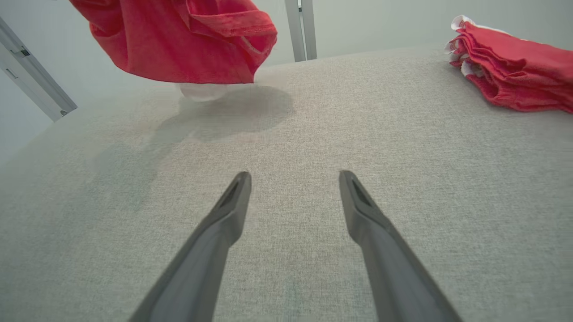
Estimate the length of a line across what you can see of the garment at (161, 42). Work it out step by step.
Real span: about 20.2 cm
Edges: (98, 42), (275, 42)
Apparent span = 275 - 98 = 177 px
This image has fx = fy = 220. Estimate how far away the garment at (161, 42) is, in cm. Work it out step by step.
Distance = focal length * real span / apparent span = 220 * 20.2 / 177 = 25.1 cm
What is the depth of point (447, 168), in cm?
19.7
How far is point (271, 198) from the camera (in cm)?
20.9
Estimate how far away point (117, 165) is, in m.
0.289
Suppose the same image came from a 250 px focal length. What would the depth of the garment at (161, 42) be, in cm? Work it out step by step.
Distance = focal length * real span / apparent span = 250 * 20.2 / 177 = 28.5 cm
